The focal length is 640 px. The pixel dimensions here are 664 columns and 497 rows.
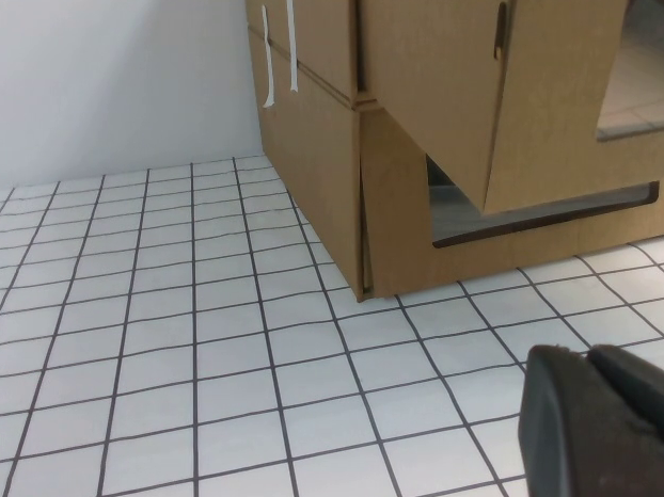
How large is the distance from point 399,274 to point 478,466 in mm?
163

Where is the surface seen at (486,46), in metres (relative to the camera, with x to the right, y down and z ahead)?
(0.057, -0.075, 0.243)

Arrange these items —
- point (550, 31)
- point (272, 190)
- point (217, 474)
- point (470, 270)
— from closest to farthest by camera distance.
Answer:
point (550, 31) → point (217, 474) → point (470, 270) → point (272, 190)

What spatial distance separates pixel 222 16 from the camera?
2.162ft

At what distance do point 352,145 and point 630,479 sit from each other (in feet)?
1.118

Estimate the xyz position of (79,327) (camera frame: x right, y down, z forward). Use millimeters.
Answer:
(-174, 55, 447)

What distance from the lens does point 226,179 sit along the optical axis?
0.677m

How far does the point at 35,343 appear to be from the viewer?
0.433 meters

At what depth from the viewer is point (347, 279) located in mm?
472

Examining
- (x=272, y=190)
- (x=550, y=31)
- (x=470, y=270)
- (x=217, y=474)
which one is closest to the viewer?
(x=550, y=31)

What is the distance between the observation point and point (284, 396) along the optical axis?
372 mm

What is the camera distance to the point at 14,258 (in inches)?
21.42

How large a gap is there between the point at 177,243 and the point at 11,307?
0.137 meters

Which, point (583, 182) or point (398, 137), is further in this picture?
point (398, 137)

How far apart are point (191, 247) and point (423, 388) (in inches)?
10.07

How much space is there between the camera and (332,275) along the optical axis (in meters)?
0.489

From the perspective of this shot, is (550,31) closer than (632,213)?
Yes

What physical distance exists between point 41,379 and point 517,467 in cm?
28.3

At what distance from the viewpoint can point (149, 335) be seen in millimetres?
434

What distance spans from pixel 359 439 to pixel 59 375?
195 mm

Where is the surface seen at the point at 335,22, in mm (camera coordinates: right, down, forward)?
(2, -134, 388)

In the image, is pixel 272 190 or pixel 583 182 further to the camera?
pixel 272 190

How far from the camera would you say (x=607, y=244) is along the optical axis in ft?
1.631
